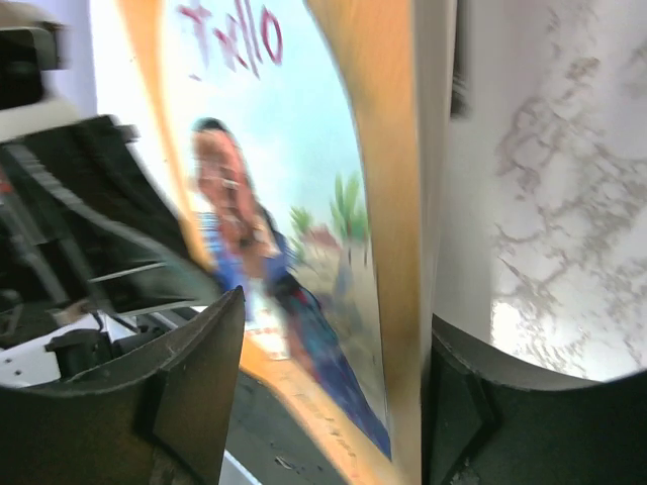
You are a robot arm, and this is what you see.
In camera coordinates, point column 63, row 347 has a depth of 461 millimeters.
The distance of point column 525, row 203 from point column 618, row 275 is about 53 millimeters.
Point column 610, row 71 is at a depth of 172 millimeters.
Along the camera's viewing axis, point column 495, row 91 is 208 millimeters out.
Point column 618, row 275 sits 178 millimeters from the camera.
